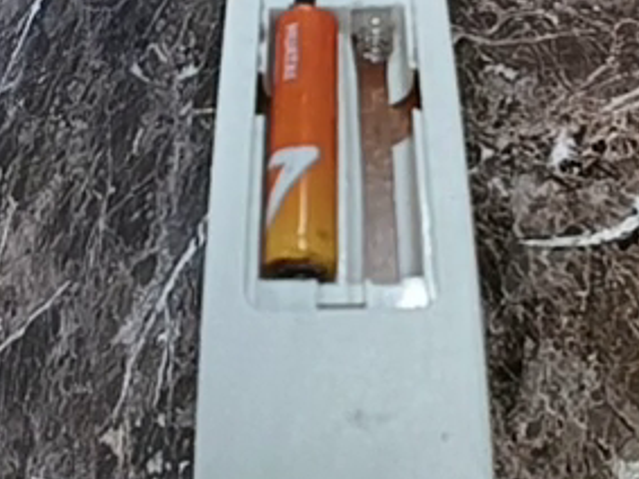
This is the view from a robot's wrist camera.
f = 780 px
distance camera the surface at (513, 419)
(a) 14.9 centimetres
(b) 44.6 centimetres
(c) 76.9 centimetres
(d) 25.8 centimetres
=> d
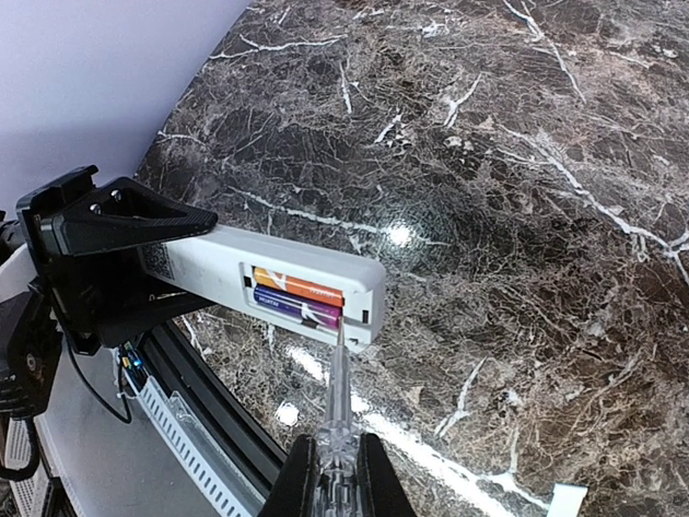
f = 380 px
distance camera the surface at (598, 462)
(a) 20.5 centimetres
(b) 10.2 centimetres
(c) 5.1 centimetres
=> a
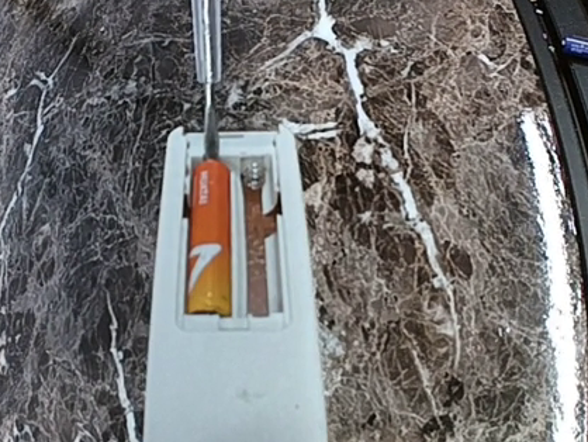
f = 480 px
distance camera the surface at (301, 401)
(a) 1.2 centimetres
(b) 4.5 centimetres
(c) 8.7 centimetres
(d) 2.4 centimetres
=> c
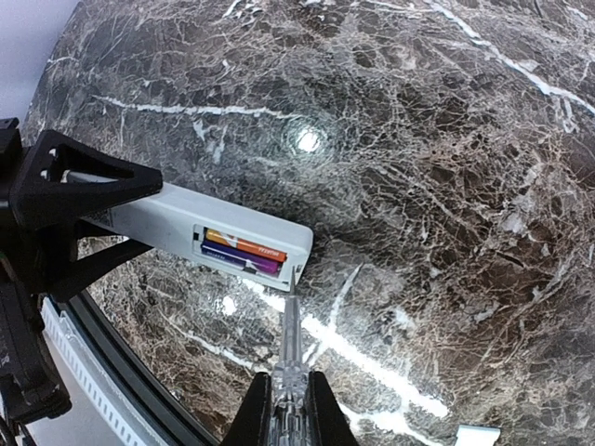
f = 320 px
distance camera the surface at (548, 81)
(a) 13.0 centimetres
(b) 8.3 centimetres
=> a
